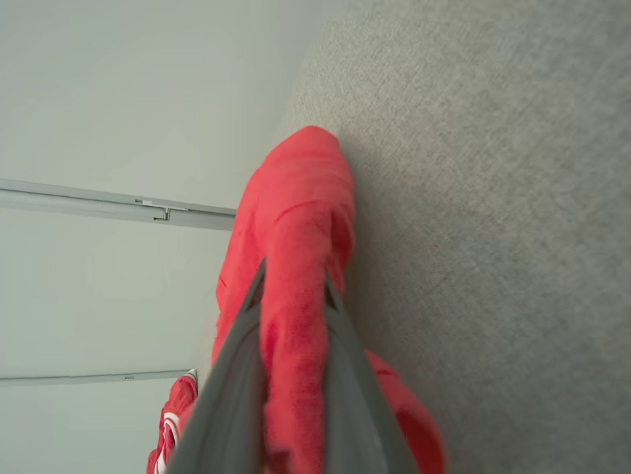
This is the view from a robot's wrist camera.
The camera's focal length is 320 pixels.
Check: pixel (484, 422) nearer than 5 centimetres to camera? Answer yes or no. No
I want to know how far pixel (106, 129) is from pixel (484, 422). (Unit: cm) 66.3 centimetres
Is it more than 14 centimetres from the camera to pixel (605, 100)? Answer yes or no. No
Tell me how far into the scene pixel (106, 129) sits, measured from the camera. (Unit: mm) 543 millimetres
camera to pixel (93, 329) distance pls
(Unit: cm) 94.7 centimetres
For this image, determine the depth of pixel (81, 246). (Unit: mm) 703 millimetres
